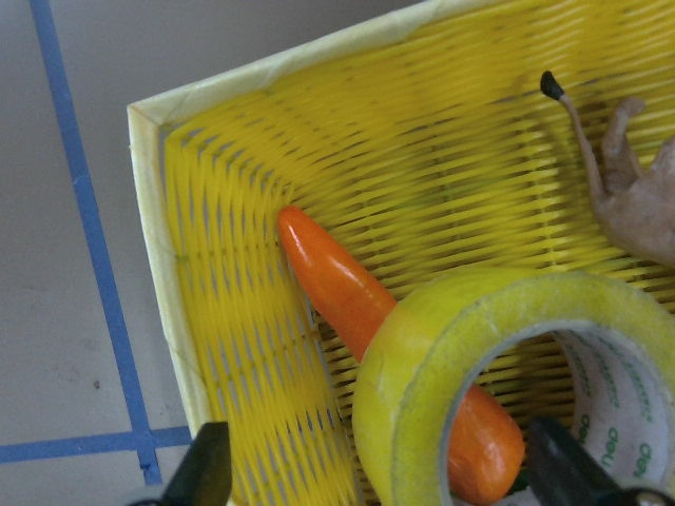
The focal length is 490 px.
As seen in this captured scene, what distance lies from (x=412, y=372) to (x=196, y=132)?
0.376 ft

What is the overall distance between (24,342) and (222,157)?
162mm

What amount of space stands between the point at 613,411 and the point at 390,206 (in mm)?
115

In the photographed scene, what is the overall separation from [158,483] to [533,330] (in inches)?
8.32

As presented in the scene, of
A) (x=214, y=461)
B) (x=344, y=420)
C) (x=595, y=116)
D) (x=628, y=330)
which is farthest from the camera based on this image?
(x=344, y=420)

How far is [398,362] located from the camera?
151 mm

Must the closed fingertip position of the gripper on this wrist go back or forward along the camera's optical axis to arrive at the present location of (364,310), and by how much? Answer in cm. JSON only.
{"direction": "forward", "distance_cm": 3.6}

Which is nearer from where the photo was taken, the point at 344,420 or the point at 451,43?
the point at 451,43

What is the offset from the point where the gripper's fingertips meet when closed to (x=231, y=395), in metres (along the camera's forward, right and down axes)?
(0.024, -0.052, -0.004)

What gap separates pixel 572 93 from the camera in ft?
0.632

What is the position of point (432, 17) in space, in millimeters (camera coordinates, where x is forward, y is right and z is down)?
(153, 29, -73)

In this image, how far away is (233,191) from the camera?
0.198 meters

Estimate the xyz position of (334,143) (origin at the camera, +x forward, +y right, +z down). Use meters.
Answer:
(0.205, -0.002, -0.046)

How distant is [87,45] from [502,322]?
22.6cm

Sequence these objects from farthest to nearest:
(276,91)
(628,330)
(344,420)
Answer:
(344,420) > (276,91) > (628,330)

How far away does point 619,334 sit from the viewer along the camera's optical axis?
14.9cm

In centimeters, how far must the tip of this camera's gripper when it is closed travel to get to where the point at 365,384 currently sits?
1.5

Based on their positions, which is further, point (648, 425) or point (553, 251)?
point (553, 251)

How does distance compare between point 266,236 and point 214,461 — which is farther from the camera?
point 266,236

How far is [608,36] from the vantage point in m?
0.171

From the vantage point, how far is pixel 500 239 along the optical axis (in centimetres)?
20.5

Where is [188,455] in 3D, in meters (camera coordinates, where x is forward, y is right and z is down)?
(0.118, -0.037, 0.049)

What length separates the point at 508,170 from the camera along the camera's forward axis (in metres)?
0.201

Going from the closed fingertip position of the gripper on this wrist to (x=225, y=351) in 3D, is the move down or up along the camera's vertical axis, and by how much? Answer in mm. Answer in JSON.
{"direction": "up", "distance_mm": 20}

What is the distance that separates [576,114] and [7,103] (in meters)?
0.264

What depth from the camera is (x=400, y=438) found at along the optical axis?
0.456ft

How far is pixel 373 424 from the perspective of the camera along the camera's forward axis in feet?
0.502
